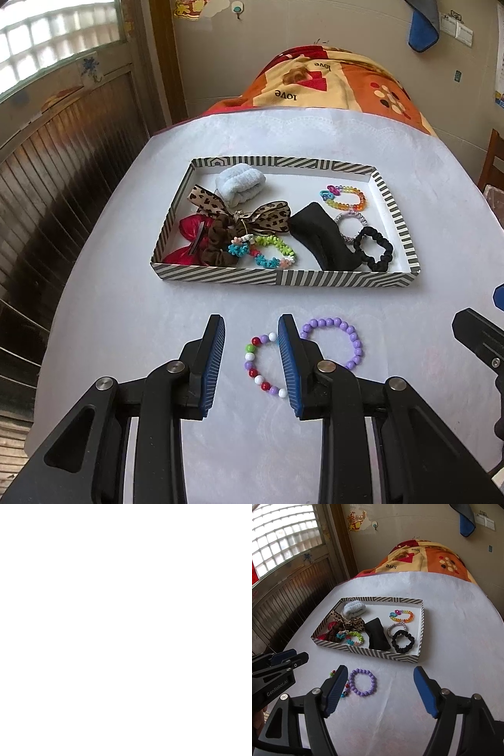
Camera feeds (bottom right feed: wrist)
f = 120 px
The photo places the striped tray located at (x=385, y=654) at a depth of 10.7 in.
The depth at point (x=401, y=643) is 12.4 in.
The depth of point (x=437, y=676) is 9.2 in.
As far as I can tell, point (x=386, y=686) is 9.6 in from the camera.
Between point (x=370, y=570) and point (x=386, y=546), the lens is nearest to point (x=370, y=570).
